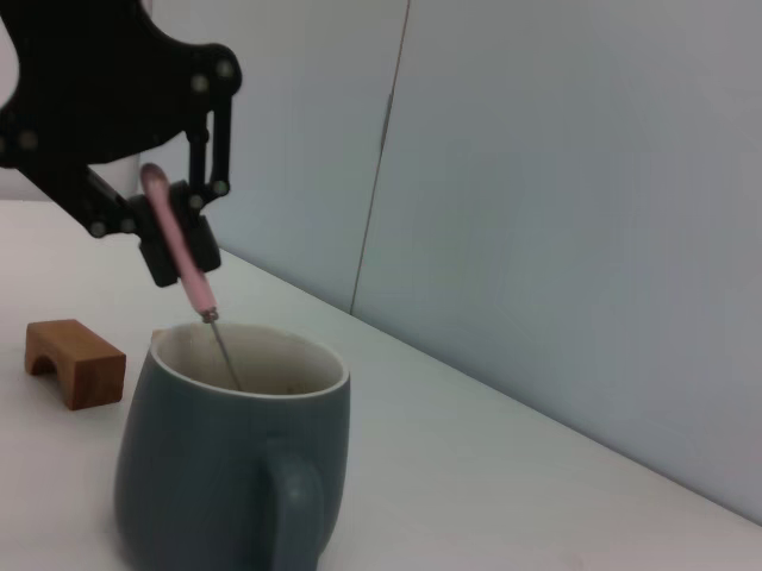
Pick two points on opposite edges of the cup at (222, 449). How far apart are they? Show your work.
Physical size ≈ 8.8 cm
Edge pixels: (122, 438), (346, 464)
Apparent size = sqrt((346 - 122)^2 + (464 - 438)^2) = 226 px
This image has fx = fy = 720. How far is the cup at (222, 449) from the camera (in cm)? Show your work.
Depth = focal length * physical size / apparent size = 720 * 8.8 / 226 = 28.0 cm
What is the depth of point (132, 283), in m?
0.63
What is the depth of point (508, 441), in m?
0.47
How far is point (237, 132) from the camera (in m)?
0.78
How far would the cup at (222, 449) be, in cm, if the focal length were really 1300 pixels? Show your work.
Depth = focal length * physical size / apparent size = 1300 * 8.8 / 226 = 50.6 cm
